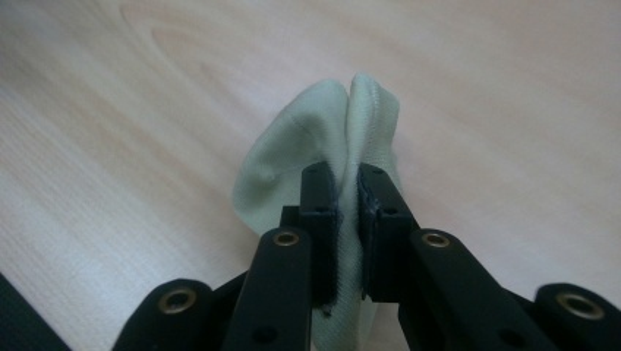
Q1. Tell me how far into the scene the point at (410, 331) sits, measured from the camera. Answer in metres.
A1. 0.07 m

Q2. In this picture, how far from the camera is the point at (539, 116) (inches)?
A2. 7 in

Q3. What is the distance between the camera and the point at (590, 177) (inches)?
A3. 6 in

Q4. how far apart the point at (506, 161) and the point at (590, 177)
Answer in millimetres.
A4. 43 mm

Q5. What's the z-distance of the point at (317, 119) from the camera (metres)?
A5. 0.11 m

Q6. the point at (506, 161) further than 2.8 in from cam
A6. yes

